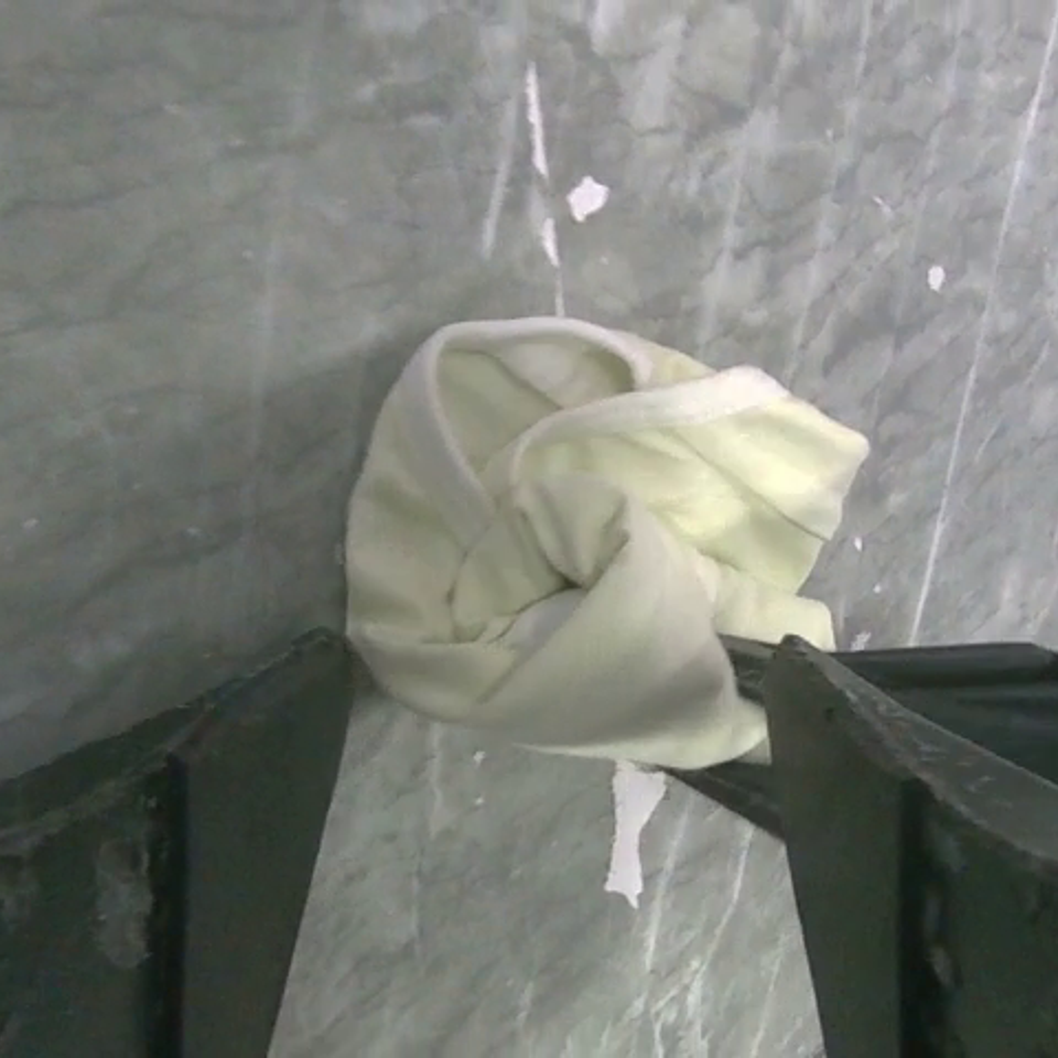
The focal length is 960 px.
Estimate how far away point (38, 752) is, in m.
0.13
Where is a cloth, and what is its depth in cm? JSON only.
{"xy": [600, 494], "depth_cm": 14.8}
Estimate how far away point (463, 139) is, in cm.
14.7
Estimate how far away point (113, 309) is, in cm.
12.1
